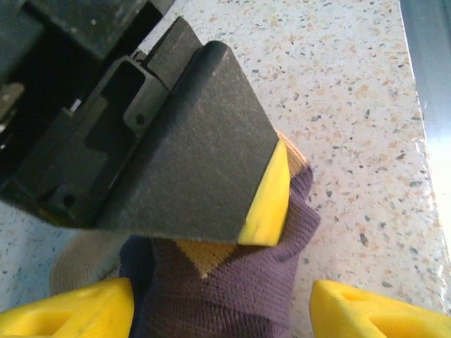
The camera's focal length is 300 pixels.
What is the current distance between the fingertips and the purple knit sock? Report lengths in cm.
0.9 cm
